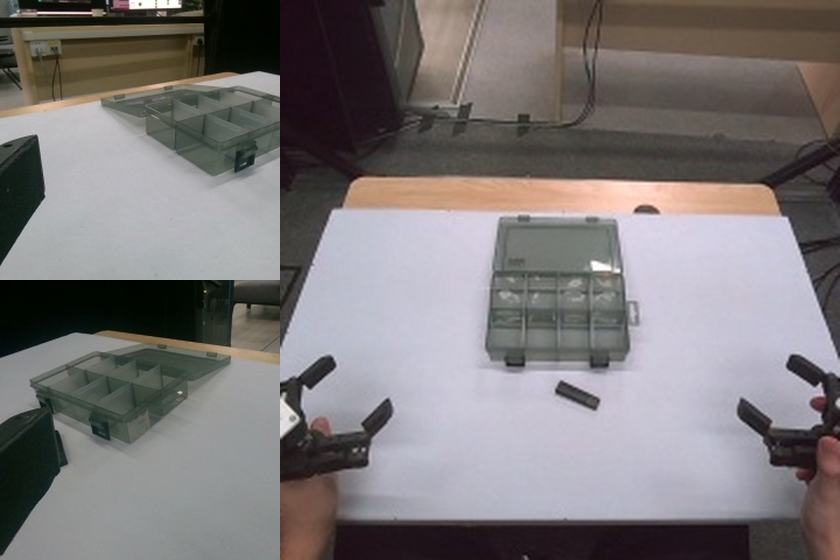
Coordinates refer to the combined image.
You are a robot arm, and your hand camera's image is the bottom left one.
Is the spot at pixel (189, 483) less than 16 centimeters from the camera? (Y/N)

N

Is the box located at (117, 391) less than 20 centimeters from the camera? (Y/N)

N

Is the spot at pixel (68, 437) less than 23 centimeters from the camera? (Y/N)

N

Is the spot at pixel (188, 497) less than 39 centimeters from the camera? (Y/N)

Y

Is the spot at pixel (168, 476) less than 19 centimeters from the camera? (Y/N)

N

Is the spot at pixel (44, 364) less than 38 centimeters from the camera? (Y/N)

N

